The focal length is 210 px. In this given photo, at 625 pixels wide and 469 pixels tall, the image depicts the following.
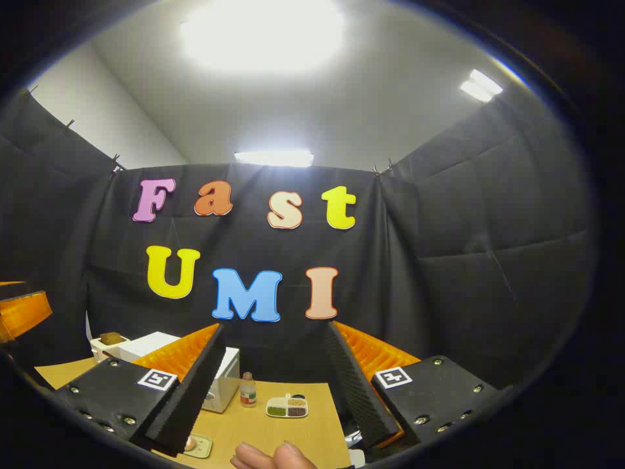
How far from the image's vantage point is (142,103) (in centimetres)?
142.2

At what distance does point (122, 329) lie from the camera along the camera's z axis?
0.68 meters

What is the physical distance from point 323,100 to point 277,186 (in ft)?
5.72

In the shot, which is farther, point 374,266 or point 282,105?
point 282,105

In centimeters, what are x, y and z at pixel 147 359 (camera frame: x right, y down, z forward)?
(-8.4, 7.7, 6.5)

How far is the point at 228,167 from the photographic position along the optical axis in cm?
115.7

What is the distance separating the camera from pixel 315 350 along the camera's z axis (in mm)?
879

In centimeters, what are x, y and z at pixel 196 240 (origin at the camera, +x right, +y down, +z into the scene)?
(-60.2, 3.5, 97.2)

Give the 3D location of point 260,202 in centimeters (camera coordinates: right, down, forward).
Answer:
(-28.1, -19.9, 111.1)

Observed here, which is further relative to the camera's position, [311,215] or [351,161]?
[351,161]

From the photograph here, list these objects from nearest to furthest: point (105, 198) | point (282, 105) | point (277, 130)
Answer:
point (105, 198) → point (282, 105) → point (277, 130)

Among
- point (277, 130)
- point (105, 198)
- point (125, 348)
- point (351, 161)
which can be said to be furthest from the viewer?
point (351, 161)

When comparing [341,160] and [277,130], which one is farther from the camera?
[341,160]

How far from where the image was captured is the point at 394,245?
40.70 inches

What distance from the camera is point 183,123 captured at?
2072 millimetres

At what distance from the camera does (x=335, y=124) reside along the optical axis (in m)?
2.43

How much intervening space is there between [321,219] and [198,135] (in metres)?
2.61

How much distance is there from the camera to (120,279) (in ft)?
2.54

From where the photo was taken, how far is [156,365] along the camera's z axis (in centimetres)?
6.3

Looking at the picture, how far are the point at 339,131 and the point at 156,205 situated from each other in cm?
252.1

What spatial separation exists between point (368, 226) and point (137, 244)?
4.424 feet

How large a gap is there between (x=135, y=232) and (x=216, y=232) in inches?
20.89

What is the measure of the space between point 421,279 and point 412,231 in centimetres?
25.2
